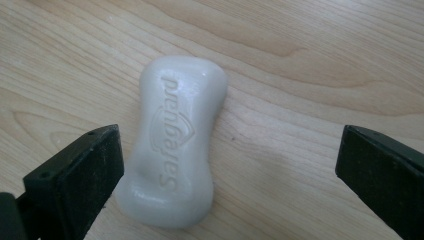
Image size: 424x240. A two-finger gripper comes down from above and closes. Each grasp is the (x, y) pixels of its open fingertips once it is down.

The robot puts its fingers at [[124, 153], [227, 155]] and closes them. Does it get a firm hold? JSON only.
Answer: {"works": true}

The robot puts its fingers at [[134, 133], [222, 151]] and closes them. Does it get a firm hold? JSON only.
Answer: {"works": true}

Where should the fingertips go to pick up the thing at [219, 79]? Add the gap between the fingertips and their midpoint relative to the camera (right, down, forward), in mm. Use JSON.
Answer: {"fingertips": [[127, 132], [230, 142]], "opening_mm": 63, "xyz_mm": [-20, 11, 130]}

